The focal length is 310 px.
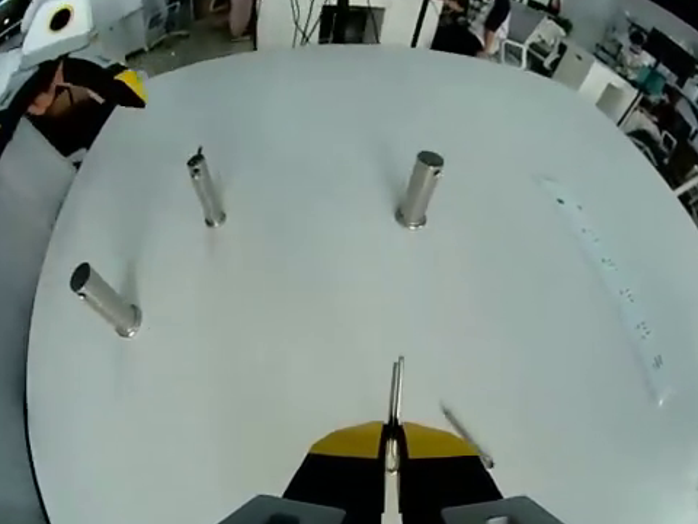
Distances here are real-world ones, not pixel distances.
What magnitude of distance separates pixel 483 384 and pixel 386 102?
35.5 cm

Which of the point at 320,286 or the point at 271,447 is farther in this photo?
the point at 320,286

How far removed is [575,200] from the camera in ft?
1.016

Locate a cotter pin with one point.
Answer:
(394, 390)

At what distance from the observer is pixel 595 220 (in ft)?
0.967

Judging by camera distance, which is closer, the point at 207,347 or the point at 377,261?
the point at 207,347

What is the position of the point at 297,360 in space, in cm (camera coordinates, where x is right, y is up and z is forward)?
(-3.3, -6.0, 18.4)

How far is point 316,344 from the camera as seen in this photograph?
0.190 m

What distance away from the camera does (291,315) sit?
0.657ft

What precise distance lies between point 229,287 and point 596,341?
30.6 centimetres

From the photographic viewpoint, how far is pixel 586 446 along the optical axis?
152 millimetres

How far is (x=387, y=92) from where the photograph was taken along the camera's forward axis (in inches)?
15.53

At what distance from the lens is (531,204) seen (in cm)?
28.9

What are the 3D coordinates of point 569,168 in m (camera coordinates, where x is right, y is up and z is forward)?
(0.312, 0.145, 0.353)

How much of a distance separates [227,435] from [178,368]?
0.179 ft

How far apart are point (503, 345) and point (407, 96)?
355 mm

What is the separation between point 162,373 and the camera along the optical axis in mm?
169

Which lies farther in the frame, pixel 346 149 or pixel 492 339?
pixel 346 149
